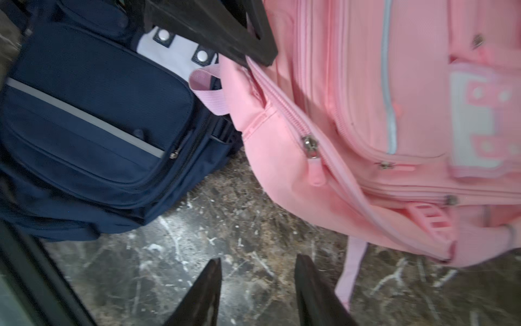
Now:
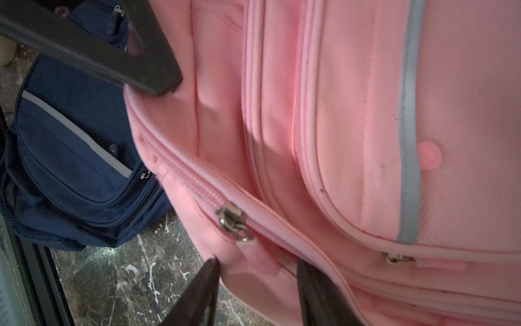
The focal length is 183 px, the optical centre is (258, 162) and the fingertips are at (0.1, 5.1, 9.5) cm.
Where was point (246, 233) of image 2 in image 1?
[316, 153]
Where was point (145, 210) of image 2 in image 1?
[174, 187]
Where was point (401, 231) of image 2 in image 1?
[389, 147]
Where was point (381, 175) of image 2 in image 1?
[377, 117]
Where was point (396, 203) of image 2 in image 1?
[386, 132]
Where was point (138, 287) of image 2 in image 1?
[164, 262]
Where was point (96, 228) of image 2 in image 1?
[122, 210]
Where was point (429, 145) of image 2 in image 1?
[396, 103]
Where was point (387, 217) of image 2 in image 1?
[382, 140]
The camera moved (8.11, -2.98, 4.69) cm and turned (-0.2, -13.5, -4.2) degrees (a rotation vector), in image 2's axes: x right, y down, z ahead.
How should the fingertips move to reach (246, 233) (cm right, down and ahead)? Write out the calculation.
In image 1: (316, 153)
Lens distortion: small
Corrected for the turn = (316, 153) rotated by (0.2, 13.5, 4.2) degrees = (369, 158)
Shift in x = 369 - 246 = 123 px
Pixels from centre = 369 - 258 = 111 px
Depth = (focal length * move right - pixels from centre * move ahead) / shift = (183 * 8.11 - 111 * 4.69) / 123 = (1484.13 - 520.59) / 123 = 963.54 / 123 = 7.8 cm
Right of the camera ~ -0.5 cm
Down from the camera ~ 2.8 cm
From the fingertips = (right, down, depth) - fingertips = (-0.5, 2.8, 7.8) - (0.1, 5.1, 9.5) = (-0.6, -2.3, -1.7) cm
Between the fingers? no
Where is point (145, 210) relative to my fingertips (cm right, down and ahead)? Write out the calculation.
In image 1: (174, 187)
Lens distortion: small
Corrected for the turn = (174, 187) rotated by (0.2, 13.5, 4.2) degrees = (220, 180)
Shift in x = 220 - 145 = 75 px
Pixels from centre = 220 - 258 = -38 px
Depth = (focal length * move right - pixels from centre * move ahead) / shift = (183 * 8.11 - (-38) * 4.69) / 75 = (1484.13 - (-178.22)) / 75 = 1662.35 / 75 = 22.2 cm
Right of the camera ~ -13.8 cm
Down from the camera ~ 5.4 cm
From the fingertips = (right, down, depth) - fingertips = (-13.8, 5.4, 22.2) - (0.1, 5.1, 9.5) = (-13.9, 0.3, 12.7) cm
Between the fingers? no
